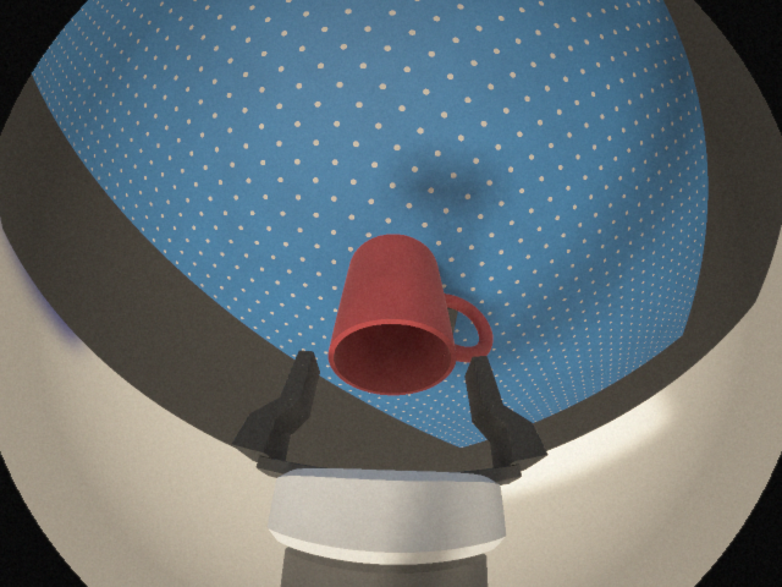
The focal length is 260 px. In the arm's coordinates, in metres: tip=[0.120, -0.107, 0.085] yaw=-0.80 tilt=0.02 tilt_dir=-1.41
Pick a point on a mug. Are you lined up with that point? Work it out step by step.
Mug: at (406, 297)
Going straight down, the gripper lands at: (393, 266)
Offset right in the picture ≈ 0.006 m
Offset up in the picture ≈ 0.023 m, ignoring height (the point only appears below the landing spot because of the viewpoint)
Picture right, in the arm's axes = (cos(yaw), sin(yaw)) = (cos(-0.80), sin(-0.80)) = (0.697, -0.717)
Picture up, in the arm's axes = (-sin(yaw), cos(yaw)) = (0.717, 0.697)
Move = offset right × picture right + offset up × picture up = 0.006 × (0.697, -0.717) + 0.023 × (0.717, 0.697) = (0.021, 0.012) m
Target = tip + move = (0.120, -0.107) + (0.021, 0.012) = (0.141, -0.095) m
Length of the move = √(0.021² + 0.012²) = 0.024 m
Lined up (within 0.02 m)? 0.024 ≥ 0.02, so no
